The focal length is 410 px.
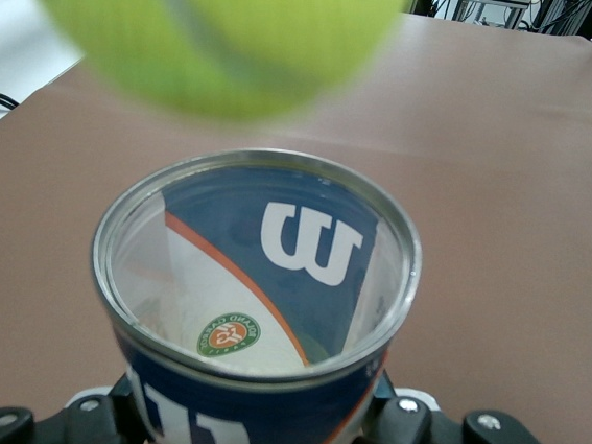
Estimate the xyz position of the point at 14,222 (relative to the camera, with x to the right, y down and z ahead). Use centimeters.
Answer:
(-26.3, 0.0, 36.8)

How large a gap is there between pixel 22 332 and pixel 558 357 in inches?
16.28

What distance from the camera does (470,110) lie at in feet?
2.231

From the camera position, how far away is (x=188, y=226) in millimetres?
145

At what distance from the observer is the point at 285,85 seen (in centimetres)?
12.2

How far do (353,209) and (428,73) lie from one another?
29.41 inches

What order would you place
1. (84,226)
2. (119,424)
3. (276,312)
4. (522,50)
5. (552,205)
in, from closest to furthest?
(119,424), (276,312), (84,226), (552,205), (522,50)

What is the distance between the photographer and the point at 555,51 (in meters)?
1.008

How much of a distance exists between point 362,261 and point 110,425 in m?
0.089

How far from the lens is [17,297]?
1.014ft

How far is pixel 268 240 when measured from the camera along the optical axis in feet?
0.508

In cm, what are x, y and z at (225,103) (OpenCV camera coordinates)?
(-2.2, -3.6, 12.3)

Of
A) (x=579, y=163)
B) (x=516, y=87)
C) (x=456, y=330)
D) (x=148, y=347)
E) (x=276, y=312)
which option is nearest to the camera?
(x=148, y=347)

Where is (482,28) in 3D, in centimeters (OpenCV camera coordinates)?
(50.6, -52.4, 110.1)

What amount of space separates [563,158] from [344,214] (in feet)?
1.921

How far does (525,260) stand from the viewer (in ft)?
1.353

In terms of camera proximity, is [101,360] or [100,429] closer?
[100,429]

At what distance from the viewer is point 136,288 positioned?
13.1cm

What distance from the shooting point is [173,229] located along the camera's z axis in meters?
0.143

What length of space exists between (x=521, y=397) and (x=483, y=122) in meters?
0.473

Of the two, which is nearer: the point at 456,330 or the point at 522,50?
the point at 456,330

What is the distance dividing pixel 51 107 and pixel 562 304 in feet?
2.094

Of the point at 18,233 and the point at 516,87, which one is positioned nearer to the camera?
the point at 18,233
